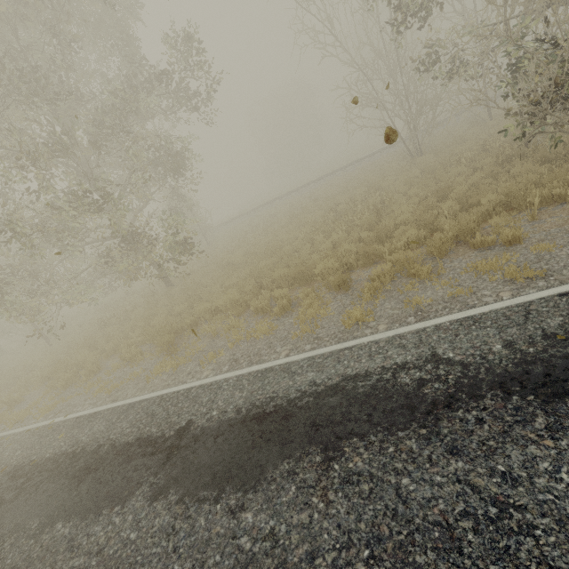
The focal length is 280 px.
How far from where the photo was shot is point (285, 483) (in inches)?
126

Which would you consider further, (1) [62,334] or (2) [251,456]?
(1) [62,334]

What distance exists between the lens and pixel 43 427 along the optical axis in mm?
7434

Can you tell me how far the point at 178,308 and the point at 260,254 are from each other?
4.54 meters

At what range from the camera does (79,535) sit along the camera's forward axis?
12.4 ft

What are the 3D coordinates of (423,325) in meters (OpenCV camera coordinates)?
(2.25, 0.67, 4.61)

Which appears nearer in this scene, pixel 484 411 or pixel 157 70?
pixel 484 411

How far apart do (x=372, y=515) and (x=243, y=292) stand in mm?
7867

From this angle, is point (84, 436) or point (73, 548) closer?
point (73, 548)

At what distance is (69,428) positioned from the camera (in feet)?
22.0

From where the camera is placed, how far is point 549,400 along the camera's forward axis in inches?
110

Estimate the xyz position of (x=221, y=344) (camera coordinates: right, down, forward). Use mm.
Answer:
(-1661, 1590, 7539)

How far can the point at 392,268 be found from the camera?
6.88 m

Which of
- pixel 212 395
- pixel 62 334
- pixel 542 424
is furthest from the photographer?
pixel 62 334

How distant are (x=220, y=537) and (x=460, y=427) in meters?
2.75

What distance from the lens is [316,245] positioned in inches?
427

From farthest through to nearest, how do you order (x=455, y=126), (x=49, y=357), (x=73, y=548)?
(x=455, y=126) > (x=49, y=357) > (x=73, y=548)

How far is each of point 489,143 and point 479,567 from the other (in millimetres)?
14749

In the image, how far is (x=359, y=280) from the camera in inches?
289

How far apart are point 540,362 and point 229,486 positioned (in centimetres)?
388

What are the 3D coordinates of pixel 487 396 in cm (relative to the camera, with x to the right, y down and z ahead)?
(221, 121, 310)

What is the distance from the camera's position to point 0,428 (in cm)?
901
